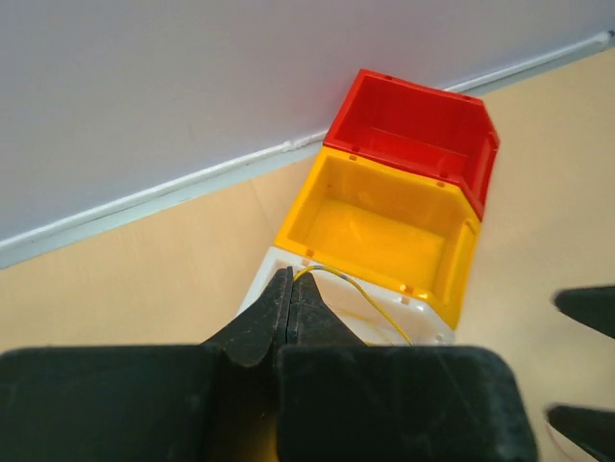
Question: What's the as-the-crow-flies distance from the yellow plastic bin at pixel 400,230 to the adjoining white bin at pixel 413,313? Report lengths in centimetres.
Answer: 13.1 cm.

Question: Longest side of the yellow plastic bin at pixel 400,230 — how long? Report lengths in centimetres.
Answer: 18.0 cm.

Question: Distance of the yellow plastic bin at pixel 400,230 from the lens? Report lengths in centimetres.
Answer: 42.1 cm.

